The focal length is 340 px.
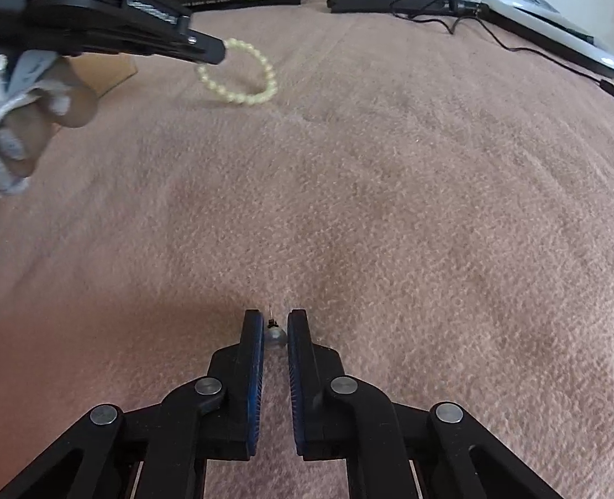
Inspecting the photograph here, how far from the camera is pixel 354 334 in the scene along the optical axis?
0.427 feet

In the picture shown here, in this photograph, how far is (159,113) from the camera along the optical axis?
0.227 metres

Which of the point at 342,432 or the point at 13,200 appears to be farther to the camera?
the point at 13,200

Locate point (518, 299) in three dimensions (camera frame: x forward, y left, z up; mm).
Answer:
(132, -96, -23)

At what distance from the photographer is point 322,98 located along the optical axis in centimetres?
22.3

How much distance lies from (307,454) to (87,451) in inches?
1.85

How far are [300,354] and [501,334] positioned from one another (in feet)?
0.300

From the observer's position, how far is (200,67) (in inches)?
10.58

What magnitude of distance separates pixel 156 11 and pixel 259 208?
0.356 feet

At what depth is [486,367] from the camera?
11.8 centimetres

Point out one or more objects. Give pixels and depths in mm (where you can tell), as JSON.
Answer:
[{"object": "bracelet", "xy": [246, 71]}, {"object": "dark pin", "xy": [273, 335], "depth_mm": 129}]

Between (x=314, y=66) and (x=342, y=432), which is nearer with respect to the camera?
(x=342, y=432)

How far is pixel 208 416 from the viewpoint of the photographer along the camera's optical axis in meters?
0.068

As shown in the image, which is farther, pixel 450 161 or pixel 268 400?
pixel 450 161

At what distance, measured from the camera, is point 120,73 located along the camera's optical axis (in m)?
0.269

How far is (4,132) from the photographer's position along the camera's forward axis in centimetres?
9.8

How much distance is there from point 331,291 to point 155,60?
317 millimetres

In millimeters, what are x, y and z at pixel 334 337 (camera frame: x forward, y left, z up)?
(130, -11, -34)
